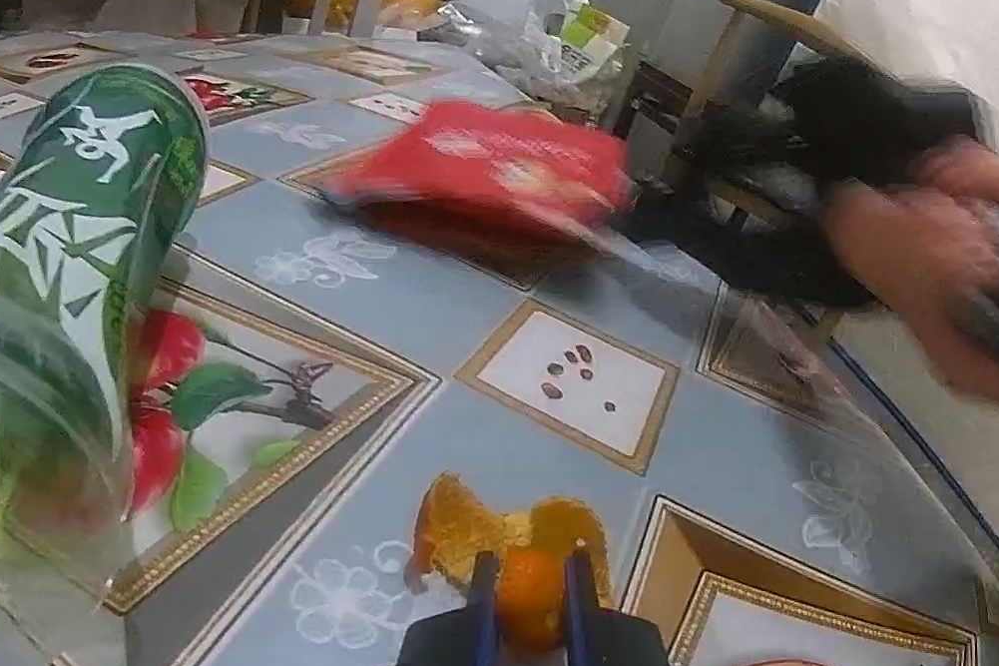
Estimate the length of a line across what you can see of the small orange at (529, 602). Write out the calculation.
Physical size ≈ 2.1 cm
Endpoints: (529, 546), (529, 651)
Size in the image = 651 − 546 = 105 px
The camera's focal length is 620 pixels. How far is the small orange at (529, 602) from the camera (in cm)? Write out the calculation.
Depth = focal length × physical size / size in the image = 620 × 2.1 / 105 = 12.4 cm
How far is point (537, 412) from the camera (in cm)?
19.5
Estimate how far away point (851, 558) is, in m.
0.187
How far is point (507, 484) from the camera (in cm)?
16.8
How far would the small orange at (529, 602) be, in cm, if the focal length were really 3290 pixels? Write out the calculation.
Depth = focal length × physical size / size in the image = 3290 × 2.1 / 105 = 65.8 cm
